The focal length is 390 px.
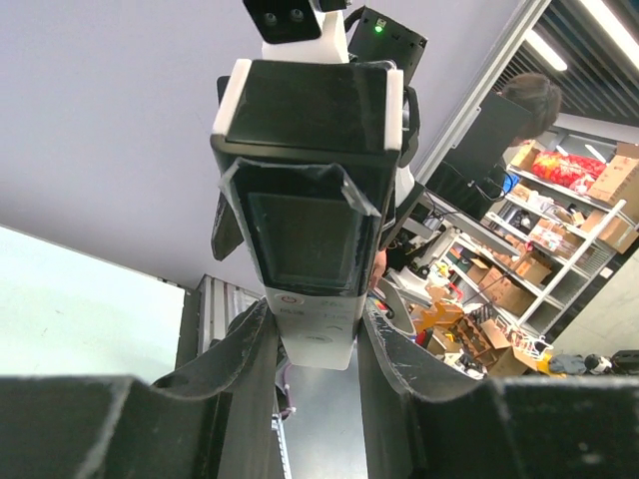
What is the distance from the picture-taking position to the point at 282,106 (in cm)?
6.9

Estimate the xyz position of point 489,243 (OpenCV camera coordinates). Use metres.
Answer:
(0.447, 0.004, 1.043)

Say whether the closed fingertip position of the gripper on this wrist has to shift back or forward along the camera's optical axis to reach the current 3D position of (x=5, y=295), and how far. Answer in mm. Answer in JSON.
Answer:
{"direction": "forward", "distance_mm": 369}

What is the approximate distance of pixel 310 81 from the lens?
0.071 meters

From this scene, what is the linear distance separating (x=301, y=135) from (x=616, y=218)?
442.5 cm

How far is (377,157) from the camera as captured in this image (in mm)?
63

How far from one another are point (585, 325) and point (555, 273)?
0.572 m

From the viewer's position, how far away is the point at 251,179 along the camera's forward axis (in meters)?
0.068

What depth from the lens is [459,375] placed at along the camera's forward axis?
0.075 meters

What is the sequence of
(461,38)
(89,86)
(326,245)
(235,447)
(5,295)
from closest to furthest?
(235,447) < (326,245) < (5,295) < (89,86) < (461,38)

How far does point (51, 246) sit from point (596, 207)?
14.322ft

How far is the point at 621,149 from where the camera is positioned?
145.04 inches

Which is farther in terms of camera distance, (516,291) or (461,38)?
(516,291)

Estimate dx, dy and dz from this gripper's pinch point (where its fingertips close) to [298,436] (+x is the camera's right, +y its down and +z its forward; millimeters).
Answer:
(-36, 278, 440)

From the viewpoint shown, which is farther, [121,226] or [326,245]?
[121,226]

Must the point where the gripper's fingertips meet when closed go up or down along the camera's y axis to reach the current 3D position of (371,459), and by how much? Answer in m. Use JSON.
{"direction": "down", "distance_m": 0.035}

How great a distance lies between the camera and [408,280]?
151.9 centimetres

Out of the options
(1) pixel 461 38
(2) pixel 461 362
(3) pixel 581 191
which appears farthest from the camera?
(3) pixel 581 191

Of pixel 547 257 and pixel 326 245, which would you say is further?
pixel 547 257

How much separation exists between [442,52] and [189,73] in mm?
477

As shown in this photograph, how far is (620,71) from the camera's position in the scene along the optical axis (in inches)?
130.74

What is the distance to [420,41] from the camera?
0.299 metres

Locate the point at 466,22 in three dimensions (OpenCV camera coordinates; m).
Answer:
(0.275, -0.421, 0.738)

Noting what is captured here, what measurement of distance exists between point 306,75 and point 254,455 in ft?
0.247

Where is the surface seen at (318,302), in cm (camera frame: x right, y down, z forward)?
(-0.1, 1.7, 10.9)

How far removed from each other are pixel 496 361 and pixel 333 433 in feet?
10.634

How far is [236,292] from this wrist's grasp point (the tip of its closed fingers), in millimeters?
734
